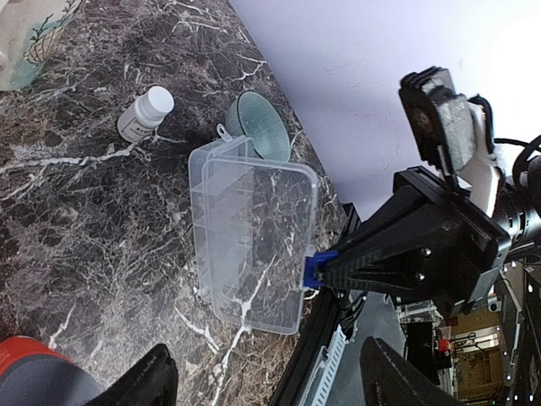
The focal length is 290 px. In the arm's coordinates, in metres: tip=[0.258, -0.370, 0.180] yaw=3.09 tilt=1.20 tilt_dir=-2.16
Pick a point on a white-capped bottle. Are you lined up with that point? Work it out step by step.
White-capped bottle: pixel (147, 112)
Going straight down, the gripper lands at: (97, 341)
Offset right in the picture ~ -0.021 m, after correcting for the viewing angle (in raw pixels, the point is right of the landing spot)
Offset up in the picture ~ 0.186 m
Picture right, in the arm's axes = (cos(yaw), sin(yaw)) = (cos(3.09), sin(3.09)) = (-0.999, 0.052)
Picture up, in the arm's axes = (-sin(yaw), cos(yaw)) = (-0.052, -0.999)
Move = offset right * picture right + offset up * picture up = -0.021 * (-0.999, 0.052) + 0.186 * (-0.052, -0.999) = (0.011, -0.187) m
Goal = tip + move = (0.258, -0.370) + (0.011, -0.187) = (0.269, -0.557) m
Distance to move = sqrt(0.011**2 + (-0.187)**2) = 0.187 m
Lined up (within 0.02 m)? 0.187 >= 0.02, so no
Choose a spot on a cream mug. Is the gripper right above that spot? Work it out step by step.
Cream mug: pixel (36, 33)
Going straight down, the gripper lands at: (97, 341)
Offset right in the picture ~ -0.136 m
Offset up in the picture ~ 0.166 m
Picture right, in the arm's axes = (cos(yaw), sin(yaw)) = (cos(3.09), sin(3.09)) = (-0.999, 0.052)
Picture up, in the arm's axes = (-sin(yaw), cos(yaw)) = (-0.052, -0.999)
Move = offset right * picture right + offset up * picture up = -0.136 * (-0.999, 0.052) + 0.166 * (-0.052, -0.999) = (0.127, -0.173) m
Goal = tip + move = (0.258, -0.370) + (0.127, -0.173) = (0.385, -0.543) m
Distance to move = sqrt(0.127**2 + (-0.173)**2) = 0.215 m
Lined up (within 0.02 m)? 0.215 >= 0.02, so no
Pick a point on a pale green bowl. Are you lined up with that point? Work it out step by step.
Pale green bowl: pixel (252, 117)
Going straight down, the gripper lands at: (97, 341)
Offset right in the picture ~ 0.128 m
Offset up in the picture ~ 0.299 m
Picture right, in the arm's axes = (cos(yaw), sin(yaw)) = (cos(3.09), sin(3.09)) = (-0.999, 0.052)
Picture up, in the arm's axes = (-sin(yaw), cos(yaw)) = (-0.052, -0.999)
Move = offset right * picture right + offset up * picture up = 0.128 * (-0.999, 0.052) + 0.299 * (-0.052, -0.999) = (-0.143, -0.292) m
Goal = tip + move = (0.258, -0.370) + (-0.143, -0.292) = (0.115, -0.662) m
Distance to move = sqrt((-0.143)**2 + (-0.292)**2) = 0.325 m
Lined up (within 0.02 m)? 0.325 >= 0.02, so no
